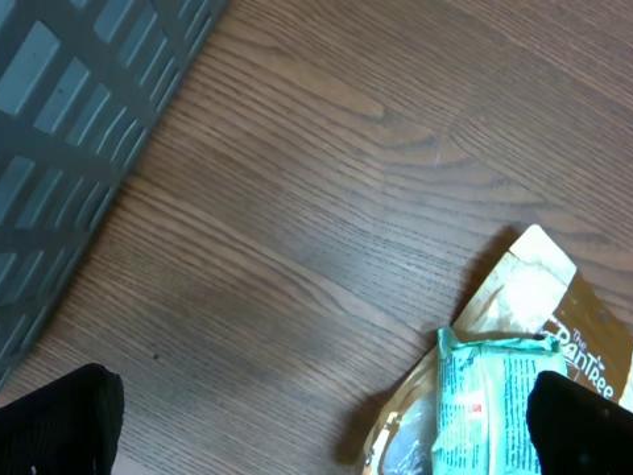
Does pixel (129, 275) lie beyond 50 centimetres of the camera? Reply YES or NO. NO
How far from pixel (169, 38) is pixel (129, 275)? No need to be exact. Don't use digits. fifteen centimetres
Estimate the distance that separates pixel (480, 122) and pixel (365, 137). No need to be exact. Don't use digits. eight centimetres
So how far away from us is pixel (480, 122) in this picture? No need to be exact. Don't use digits. thirty centimetres
Give me the range from the camera to pixel (365, 137). No need to be exact. Don't use digits. twenty-nine centimetres
Checking: how far is pixel (249, 437) from my camera right now? No need to be exact. Don't use digits. twenty-eight centimetres
Camera-to-pixel (121, 300) range? No need to be exact. Don't use digits. twenty-eight centimetres
